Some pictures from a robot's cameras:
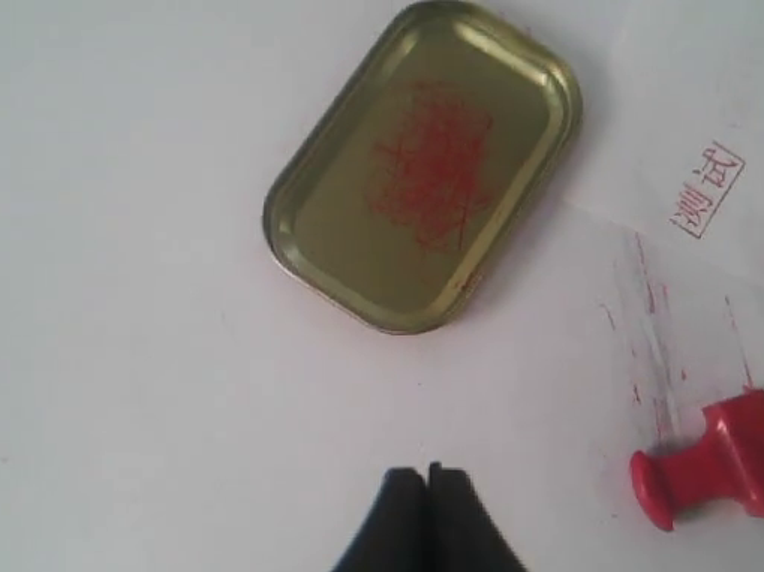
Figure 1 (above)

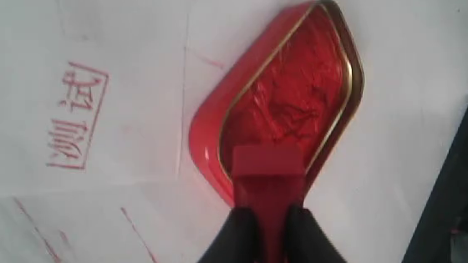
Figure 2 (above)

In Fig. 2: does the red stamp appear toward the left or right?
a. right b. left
b
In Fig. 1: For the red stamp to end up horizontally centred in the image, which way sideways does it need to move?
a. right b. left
b
